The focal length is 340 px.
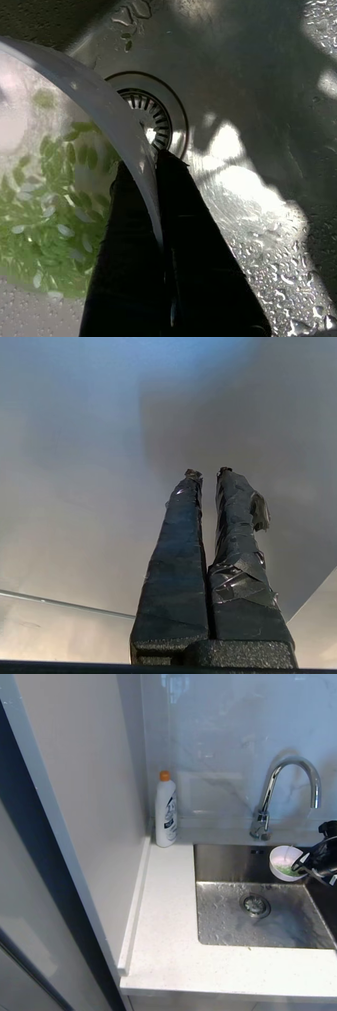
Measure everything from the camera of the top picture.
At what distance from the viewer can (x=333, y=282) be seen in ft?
1.05

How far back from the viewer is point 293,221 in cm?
31.3

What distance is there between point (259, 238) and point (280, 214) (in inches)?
1.21

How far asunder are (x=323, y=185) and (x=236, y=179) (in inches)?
2.68

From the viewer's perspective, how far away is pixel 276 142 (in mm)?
296

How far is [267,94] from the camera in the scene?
28.7cm

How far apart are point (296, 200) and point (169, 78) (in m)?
0.15

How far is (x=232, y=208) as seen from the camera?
32.5 centimetres

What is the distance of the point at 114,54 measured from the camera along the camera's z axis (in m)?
0.31

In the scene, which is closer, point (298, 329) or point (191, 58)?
point (191, 58)

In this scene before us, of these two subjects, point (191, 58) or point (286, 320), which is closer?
point (191, 58)

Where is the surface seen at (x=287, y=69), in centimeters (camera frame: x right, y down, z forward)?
(9.0, -7.6, 27.8)

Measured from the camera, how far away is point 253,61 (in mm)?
283

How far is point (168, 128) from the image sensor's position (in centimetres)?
32.2

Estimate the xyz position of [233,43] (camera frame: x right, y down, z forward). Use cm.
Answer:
(5.0, -9.9, 28.3)

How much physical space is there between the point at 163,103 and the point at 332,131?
0.14 m

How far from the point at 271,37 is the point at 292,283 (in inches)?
8.54

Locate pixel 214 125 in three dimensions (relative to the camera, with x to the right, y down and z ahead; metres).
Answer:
(0.038, -0.037, 0.306)

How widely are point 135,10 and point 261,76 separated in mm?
119

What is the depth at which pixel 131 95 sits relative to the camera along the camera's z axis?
326 millimetres
